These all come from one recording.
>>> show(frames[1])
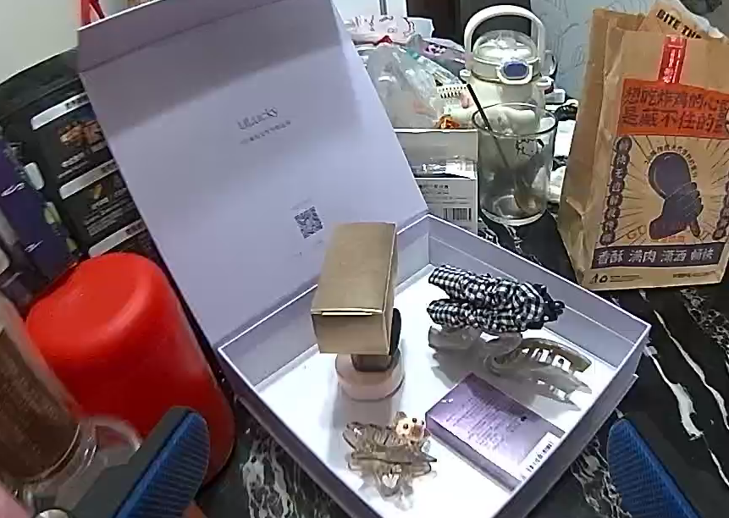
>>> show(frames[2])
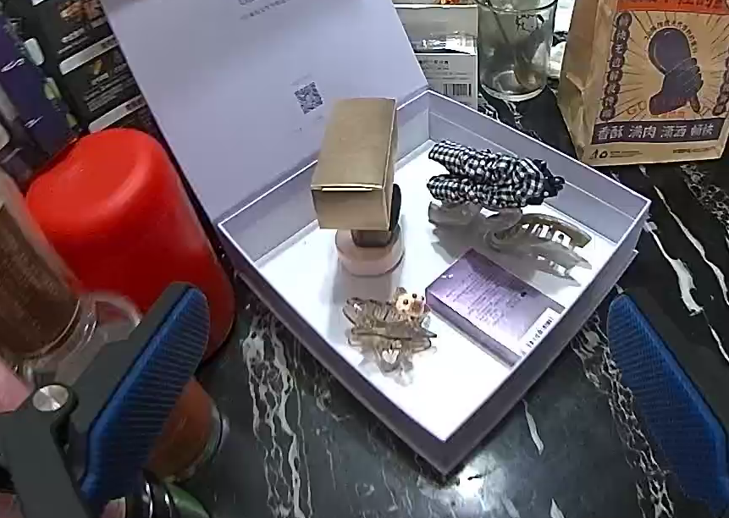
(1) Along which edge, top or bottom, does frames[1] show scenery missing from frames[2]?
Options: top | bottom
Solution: top
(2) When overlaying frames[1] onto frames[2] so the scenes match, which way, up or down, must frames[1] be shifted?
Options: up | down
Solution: up
